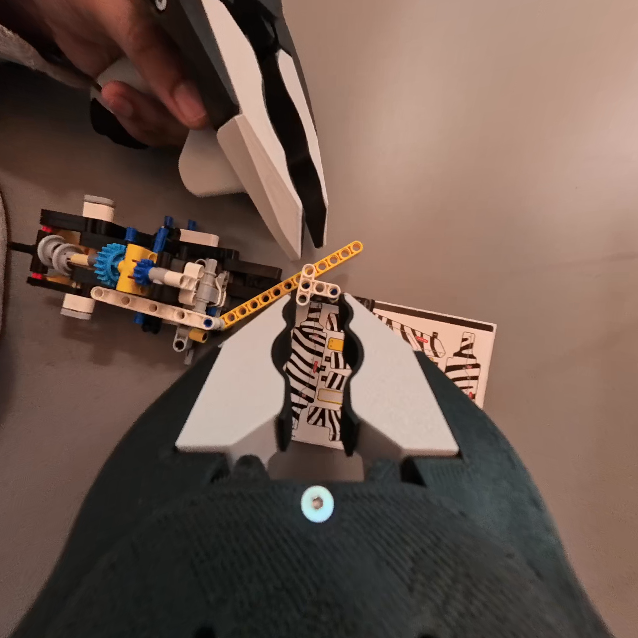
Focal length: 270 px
Seen from the camera, of the spot at pixel [24, 222] and the spot at pixel [83, 288] the further one is the spot at pixel [24, 222].
Seen from the camera, of the spot at pixel [58, 259] and the spot at pixel [584, 89] the further one is the spot at pixel [584, 89].
Seen from the camera, of the spot at pixel [605, 22] and the spot at pixel [293, 304] the further one is the spot at pixel [605, 22].
The camera's distance to the spot at pixel [500, 158] comes out to 0.193 m.
